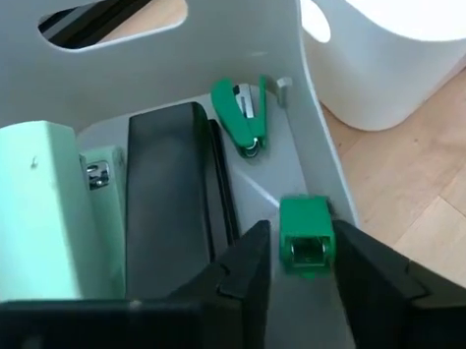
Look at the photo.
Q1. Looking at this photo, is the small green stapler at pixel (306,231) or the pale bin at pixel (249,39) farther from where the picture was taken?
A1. The pale bin.

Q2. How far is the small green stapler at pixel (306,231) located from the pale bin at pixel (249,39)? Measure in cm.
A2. About 8.9 cm.

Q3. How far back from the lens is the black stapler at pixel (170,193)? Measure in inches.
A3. About 4.4 in.

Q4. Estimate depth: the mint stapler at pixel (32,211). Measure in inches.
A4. About 4.1 in.

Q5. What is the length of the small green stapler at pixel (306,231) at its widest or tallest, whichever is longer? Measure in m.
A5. About 0.028 m.

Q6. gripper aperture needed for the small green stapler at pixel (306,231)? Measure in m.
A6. About 0.017 m.

